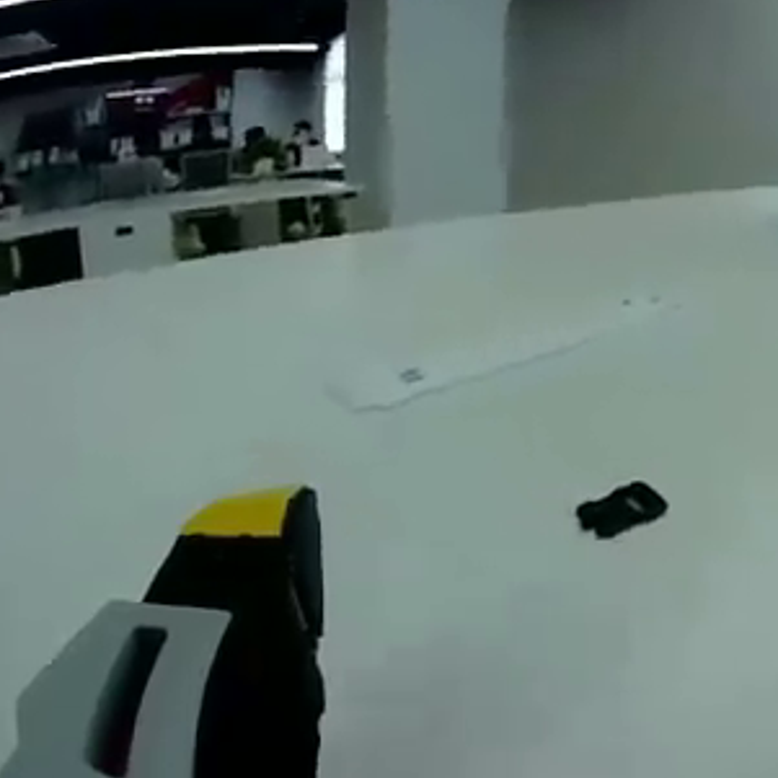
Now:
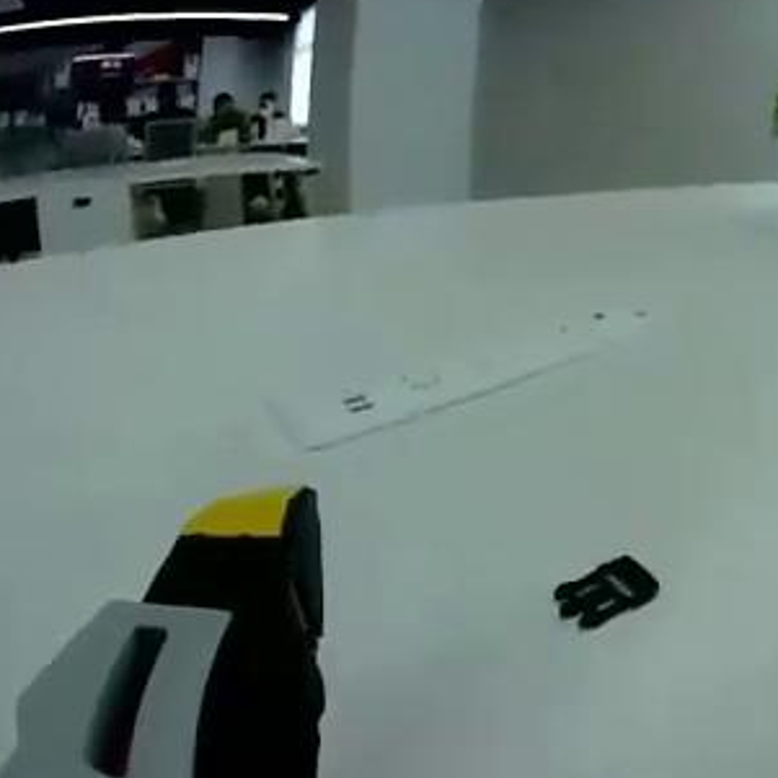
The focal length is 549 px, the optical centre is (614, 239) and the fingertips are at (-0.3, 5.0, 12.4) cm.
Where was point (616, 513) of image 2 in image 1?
[629, 455]
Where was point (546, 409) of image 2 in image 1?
[569, 377]
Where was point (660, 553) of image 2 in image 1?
[668, 484]
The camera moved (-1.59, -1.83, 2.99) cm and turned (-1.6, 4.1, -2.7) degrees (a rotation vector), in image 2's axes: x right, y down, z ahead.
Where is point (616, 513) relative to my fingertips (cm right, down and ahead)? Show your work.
In image 1: (629, 455)
Lens distortion: too large to triangulate
Depth ~ 19.9 cm
Right of the camera ~ 0.1 cm
Down from the camera ~ 10.9 cm
From the fingertips = (right, down, depth) - fingertips = (0.1, 10.9, 19.9) - (-0.3, 5.0, 12.4) = (0.4, 5.9, 7.5) cm
Between the fingers? no
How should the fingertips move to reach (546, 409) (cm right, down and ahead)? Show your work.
In image 1: (569, 377)
Lens distortion: small
Corrected for the turn = (569, 377) rotated by (1.6, -4.1, 2.7) degrees = (523, 359)
Shift in y = 359 - 409 = -50 px
Pixels from centre = 359 - 239 = 120 px
Depth = (focal length * move down - pixels from centre * move ahead) / shift = (549 * (-1.83) - 120 * 2.99) / (-50) = (-1004.67 - 358.8) / (-50) = -1363.47 / (-50) = 27.3 cm
Right of the camera ~ -3.5 cm
Down from the camera ~ 8.8 cm
From the fingertips = (right, down, depth) - fingertips = (-3.5, 8.8, 27.3) - (-0.3, 5.0, 12.4) = (-3.2, 3.8, 14.9) cm
Between the fingers? no
